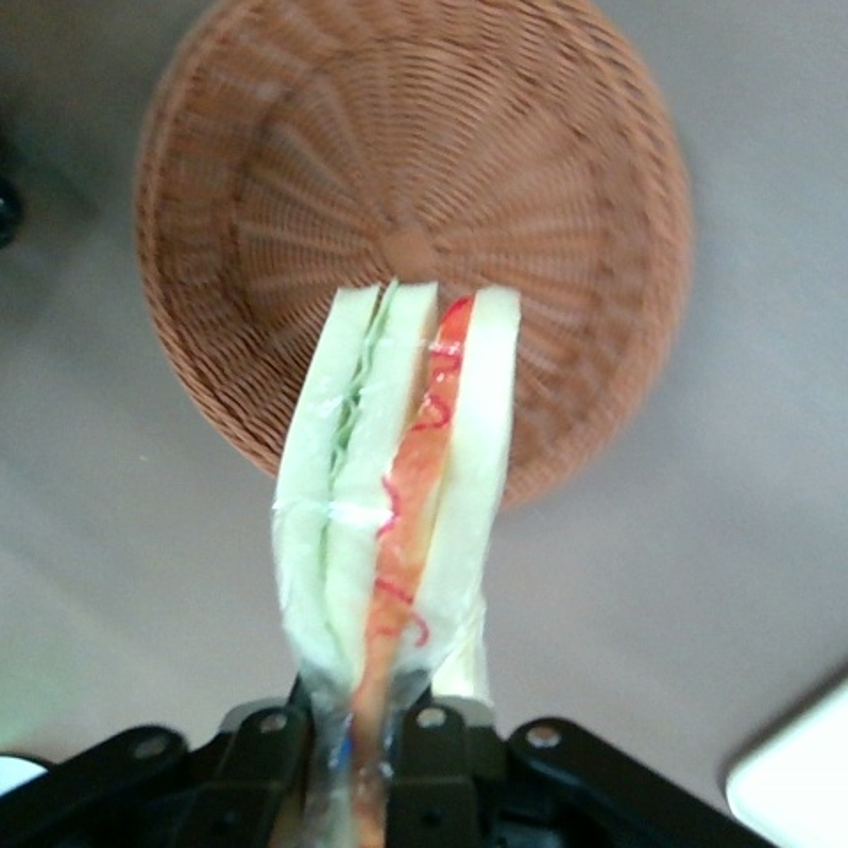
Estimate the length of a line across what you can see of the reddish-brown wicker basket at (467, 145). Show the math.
Physical size ≈ 29.1 cm
Opposite edges: (140, 251), (689, 251)
Size in pixels = 689 − 140 = 549 px
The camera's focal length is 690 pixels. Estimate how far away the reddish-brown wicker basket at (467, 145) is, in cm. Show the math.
Depth = focal length × physical size / size in pixels = 690 × 29.1 / 549 = 36.6 cm
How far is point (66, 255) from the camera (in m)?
0.449
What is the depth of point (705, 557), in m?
0.430
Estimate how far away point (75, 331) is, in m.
0.466
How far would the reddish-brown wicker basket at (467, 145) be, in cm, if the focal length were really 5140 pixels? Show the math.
Depth = focal length × physical size / size in pixels = 5140 × 29.1 / 549 = 272.4 cm
